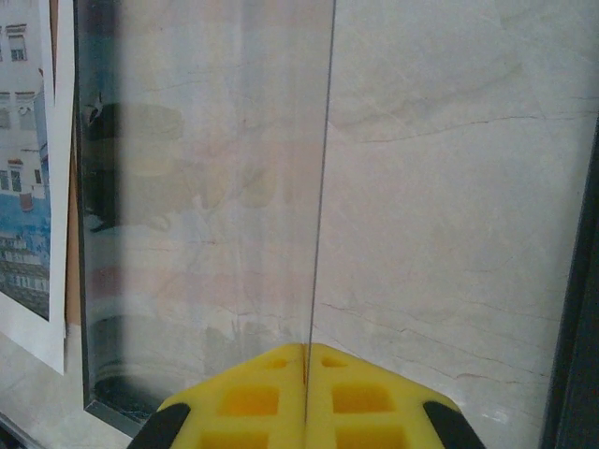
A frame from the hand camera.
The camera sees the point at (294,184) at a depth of 22.3 centimeters.
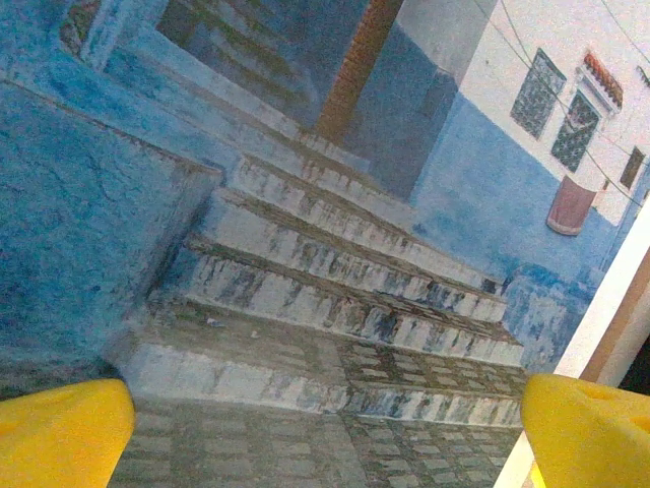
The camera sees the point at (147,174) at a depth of 8.0 centimeters.
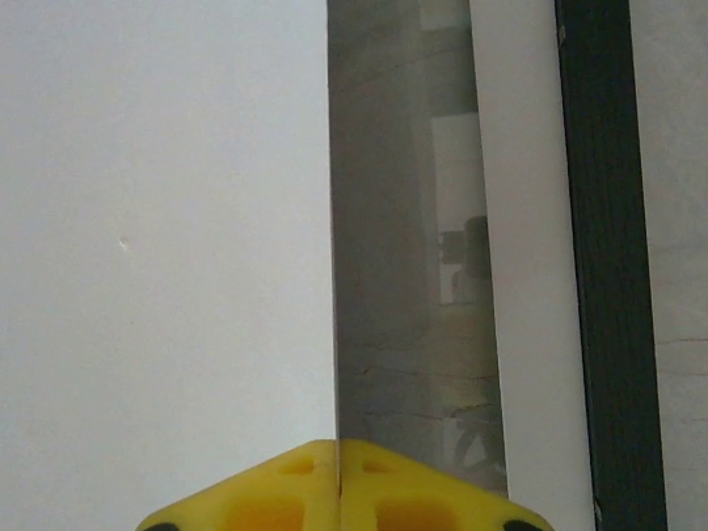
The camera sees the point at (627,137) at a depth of 15.5 centimeters.
